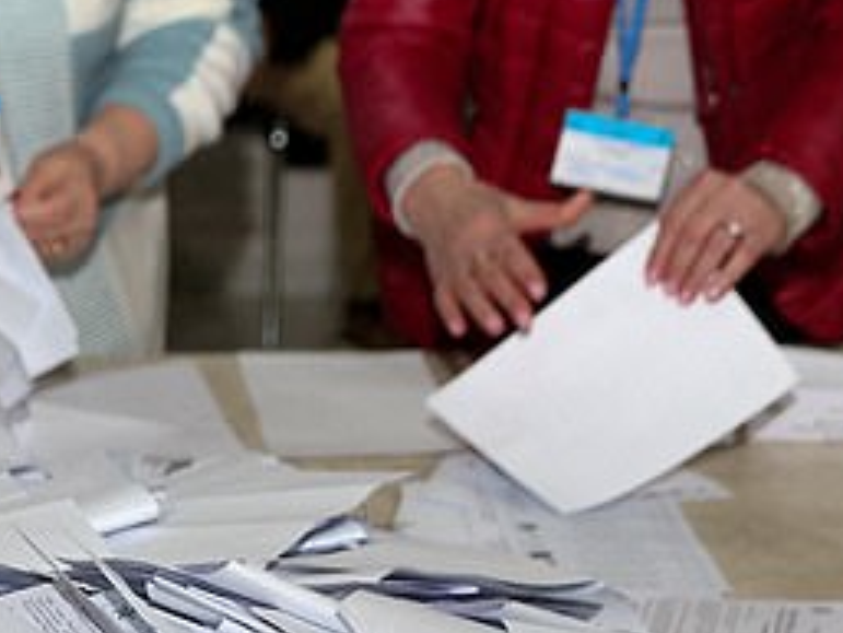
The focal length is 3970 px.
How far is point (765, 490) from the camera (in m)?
2.124
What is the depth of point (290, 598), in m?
1.718
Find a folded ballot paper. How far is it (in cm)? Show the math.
Position in the image: (615, 385)
Opposite edges: (454, 431), (769, 339)
Apparent size = sqrt((769 - 454)^2 + (431 - 339)^2) = 328 px
Real size: about 17.6 cm
Distance = focal length * real size / apparent size = 3970 * 17.6 / 328 = 213.0 cm
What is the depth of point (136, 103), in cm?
235.5
